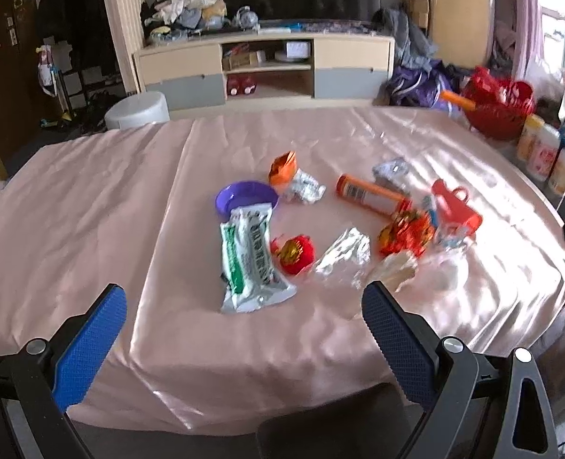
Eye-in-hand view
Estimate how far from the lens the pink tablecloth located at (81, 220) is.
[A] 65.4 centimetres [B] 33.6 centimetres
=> B
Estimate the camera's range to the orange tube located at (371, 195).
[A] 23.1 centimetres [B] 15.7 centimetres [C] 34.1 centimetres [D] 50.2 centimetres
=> C
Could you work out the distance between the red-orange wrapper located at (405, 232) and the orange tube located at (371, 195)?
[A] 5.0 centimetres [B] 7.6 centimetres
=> B
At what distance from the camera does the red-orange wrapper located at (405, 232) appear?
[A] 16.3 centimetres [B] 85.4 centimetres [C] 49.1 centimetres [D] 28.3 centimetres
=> D
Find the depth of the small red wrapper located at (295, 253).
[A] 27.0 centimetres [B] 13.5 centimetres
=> A
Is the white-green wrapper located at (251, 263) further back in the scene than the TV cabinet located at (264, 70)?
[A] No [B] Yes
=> A
